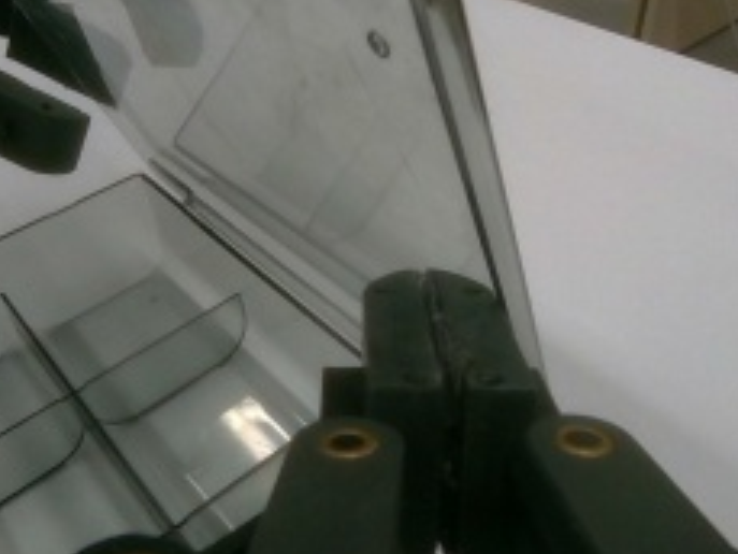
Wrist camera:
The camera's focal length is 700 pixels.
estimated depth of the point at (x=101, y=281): 26 cm
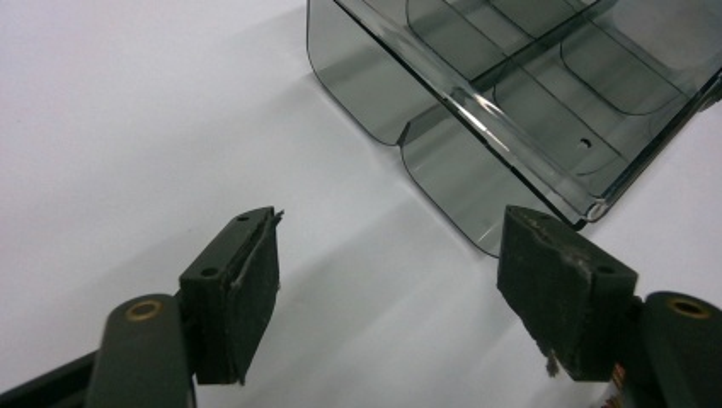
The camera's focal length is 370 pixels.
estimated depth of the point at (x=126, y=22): 16 cm
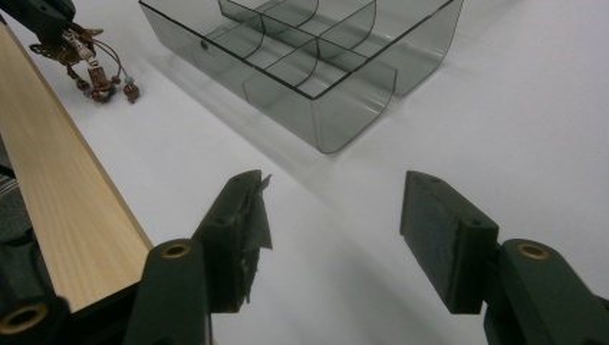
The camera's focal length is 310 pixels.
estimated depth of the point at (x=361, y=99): 16 cm
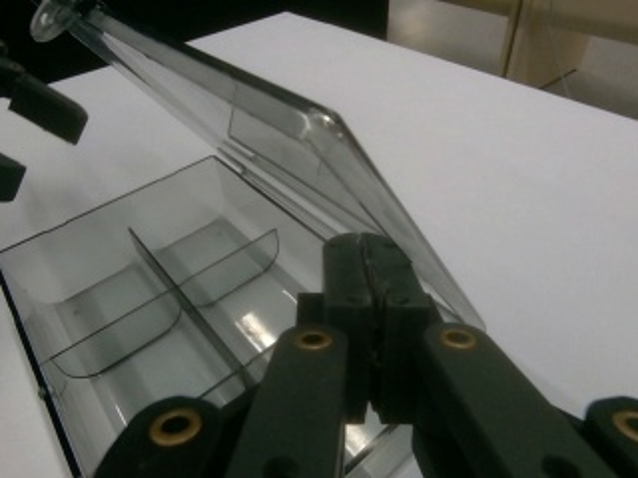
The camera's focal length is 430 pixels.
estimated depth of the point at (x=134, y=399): 19 cm
